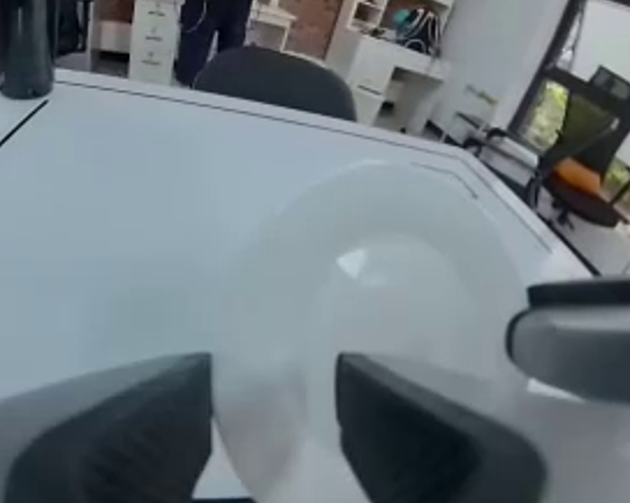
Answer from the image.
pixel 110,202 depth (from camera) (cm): 24.2
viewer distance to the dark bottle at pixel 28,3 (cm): 21.9
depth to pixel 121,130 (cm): 31.9
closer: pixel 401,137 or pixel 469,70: pixel 401,137
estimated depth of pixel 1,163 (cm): 22.4
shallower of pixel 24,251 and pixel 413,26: pixel 24,251
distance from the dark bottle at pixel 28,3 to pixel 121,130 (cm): 16.8
